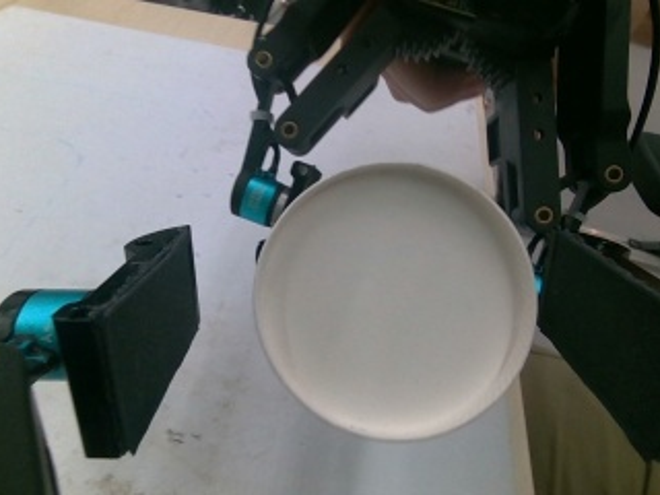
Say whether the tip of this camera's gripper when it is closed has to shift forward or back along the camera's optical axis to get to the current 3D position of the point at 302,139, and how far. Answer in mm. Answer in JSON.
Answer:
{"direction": "forward", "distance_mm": 24}

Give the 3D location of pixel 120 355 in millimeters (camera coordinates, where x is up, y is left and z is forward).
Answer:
(-18, 34, 72)

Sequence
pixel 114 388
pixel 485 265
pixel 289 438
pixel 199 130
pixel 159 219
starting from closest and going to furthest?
1. pixel 114 388
2. pixel 485 265
3. pixel 289 438
4. pixel 159 219
5. pixel 199 130

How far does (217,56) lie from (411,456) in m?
0.406

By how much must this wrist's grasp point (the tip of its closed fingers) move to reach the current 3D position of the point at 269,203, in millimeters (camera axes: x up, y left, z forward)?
(21, 28, 28)

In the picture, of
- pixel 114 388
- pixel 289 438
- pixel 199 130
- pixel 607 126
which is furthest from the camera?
pixel 199 130

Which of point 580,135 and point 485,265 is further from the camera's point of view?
point 580,135

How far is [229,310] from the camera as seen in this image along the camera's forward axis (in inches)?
10.16

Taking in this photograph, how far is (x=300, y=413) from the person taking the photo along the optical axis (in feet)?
0.737

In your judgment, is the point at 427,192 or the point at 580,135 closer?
the point at 427,192

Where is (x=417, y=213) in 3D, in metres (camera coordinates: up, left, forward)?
(0.007, -0.018, 0.091)

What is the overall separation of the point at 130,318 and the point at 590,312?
0.273ft

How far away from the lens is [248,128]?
0.375 meters

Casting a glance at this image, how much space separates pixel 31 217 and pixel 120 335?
0.266 m

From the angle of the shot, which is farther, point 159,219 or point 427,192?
point 159,219

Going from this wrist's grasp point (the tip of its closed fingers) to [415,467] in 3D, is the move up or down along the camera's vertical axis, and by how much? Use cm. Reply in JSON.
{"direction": "down", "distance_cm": 9.8}

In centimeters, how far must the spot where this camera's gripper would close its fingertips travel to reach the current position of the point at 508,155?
6.9

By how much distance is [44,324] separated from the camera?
0.253 ft

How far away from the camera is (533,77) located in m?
0.131

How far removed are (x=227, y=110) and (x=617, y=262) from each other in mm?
361

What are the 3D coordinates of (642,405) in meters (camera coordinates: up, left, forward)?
(-0.026, -0.051, 0.072)

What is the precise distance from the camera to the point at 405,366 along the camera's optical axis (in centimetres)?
8.8

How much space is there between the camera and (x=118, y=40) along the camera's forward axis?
0.448m

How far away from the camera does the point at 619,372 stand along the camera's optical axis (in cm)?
7.7

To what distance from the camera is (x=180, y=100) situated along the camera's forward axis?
0.391 m

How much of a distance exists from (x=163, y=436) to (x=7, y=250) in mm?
155

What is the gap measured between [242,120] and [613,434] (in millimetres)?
378
